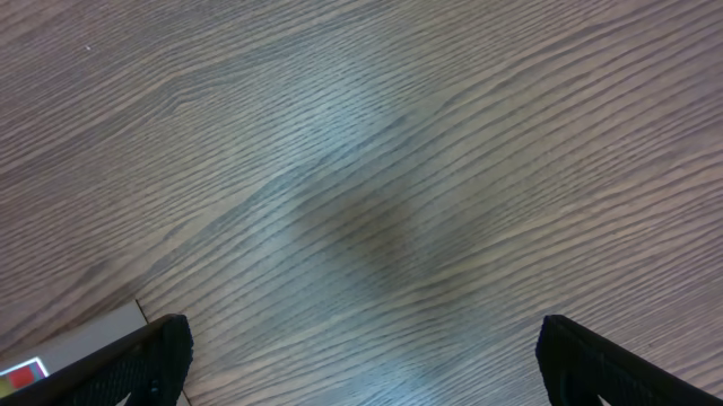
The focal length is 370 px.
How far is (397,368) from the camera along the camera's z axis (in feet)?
0.972

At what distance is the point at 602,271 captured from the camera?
0.294 metres

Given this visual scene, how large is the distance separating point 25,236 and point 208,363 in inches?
6.83

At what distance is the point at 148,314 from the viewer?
28.9 centimetres

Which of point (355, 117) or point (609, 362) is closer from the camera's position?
point (609, 362)

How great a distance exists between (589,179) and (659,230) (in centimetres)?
7.2

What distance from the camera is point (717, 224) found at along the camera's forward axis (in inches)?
11.55

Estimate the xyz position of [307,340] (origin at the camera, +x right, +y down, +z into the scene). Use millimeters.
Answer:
(-40, 111, 293)

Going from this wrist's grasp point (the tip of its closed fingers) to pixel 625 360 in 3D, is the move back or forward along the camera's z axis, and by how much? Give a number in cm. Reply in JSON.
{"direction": "back", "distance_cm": 2.7}

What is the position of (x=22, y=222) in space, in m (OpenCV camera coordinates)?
(-0.261, 0.017, 0.282)

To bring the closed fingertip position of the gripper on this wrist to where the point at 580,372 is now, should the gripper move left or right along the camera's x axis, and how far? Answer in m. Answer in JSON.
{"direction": "right", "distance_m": 0.047}

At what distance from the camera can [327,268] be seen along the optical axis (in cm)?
28.9

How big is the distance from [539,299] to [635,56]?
0.672 feet

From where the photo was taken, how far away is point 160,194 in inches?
11.14

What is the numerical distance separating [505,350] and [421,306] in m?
0.079

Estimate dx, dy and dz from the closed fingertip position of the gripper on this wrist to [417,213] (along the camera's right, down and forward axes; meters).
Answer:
(0.047, -0.025, 0.193)

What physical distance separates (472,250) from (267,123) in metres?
0.189

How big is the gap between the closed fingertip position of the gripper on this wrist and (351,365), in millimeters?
223

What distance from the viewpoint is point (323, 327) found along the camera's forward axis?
0.293 meters

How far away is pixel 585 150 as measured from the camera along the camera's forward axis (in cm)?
28.7

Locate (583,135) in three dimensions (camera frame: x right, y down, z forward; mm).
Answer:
(177, -52, 286)

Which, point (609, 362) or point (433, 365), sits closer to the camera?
point (609, 362)

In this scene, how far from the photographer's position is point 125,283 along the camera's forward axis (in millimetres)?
287

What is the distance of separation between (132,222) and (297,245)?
130 millimetres

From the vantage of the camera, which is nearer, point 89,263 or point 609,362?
point 609,362
